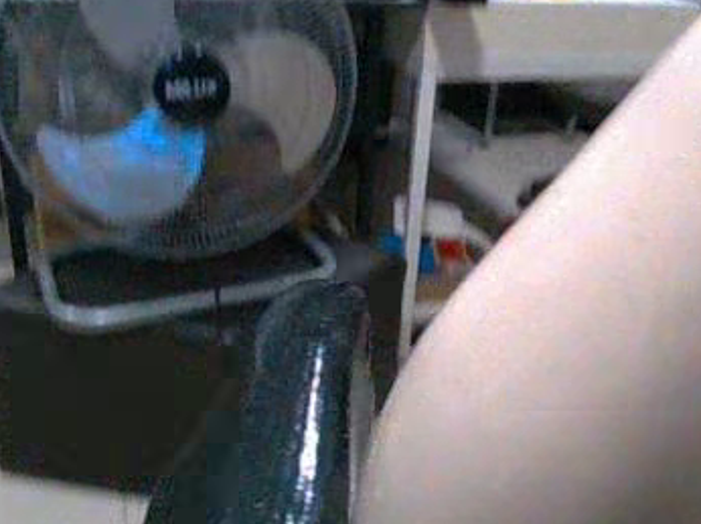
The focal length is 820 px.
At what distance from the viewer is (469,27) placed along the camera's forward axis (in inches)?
47.78

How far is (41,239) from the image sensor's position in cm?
121.2

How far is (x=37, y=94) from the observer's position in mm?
928

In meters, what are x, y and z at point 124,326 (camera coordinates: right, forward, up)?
(-0.269, 0.991, -0.077)

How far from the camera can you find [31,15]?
0.892 meters

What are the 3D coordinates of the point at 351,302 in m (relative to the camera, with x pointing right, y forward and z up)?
(0.000, 0.098, -0.005)

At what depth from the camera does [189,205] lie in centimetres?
100.6

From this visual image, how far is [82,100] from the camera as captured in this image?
0.937 m

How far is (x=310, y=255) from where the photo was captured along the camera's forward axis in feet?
3.720

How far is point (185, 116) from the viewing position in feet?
3.064

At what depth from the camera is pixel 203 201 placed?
3.311 ft

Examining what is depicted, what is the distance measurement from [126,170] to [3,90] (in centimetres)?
15.9

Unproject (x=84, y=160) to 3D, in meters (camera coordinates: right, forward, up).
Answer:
(-0.309, 0.960, 0.119)
